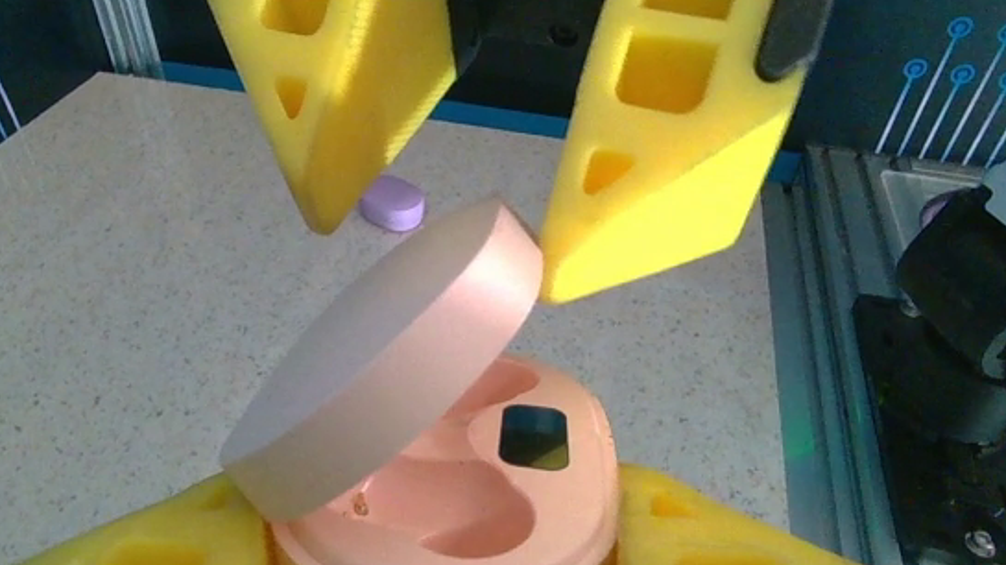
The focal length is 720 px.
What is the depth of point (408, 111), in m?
0.129
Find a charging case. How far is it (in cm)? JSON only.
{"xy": [429, 473], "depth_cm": 7.5}
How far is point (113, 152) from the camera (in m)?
0.676
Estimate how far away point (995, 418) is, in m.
0.393
